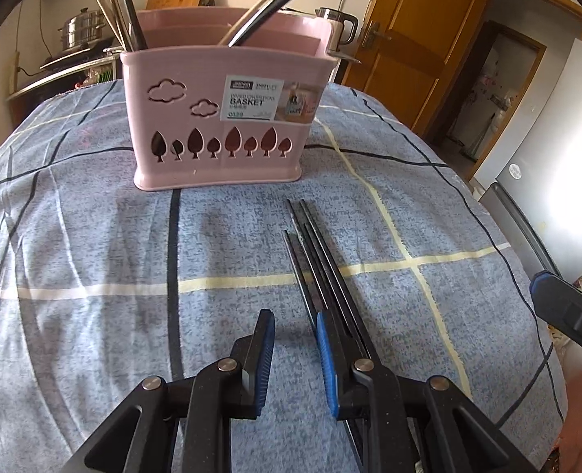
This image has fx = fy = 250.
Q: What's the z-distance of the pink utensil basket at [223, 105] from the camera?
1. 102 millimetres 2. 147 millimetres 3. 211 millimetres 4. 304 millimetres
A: 2
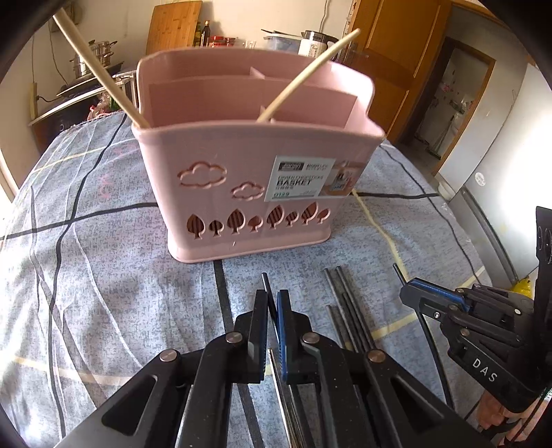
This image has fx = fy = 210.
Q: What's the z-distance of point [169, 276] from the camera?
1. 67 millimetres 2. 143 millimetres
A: 2
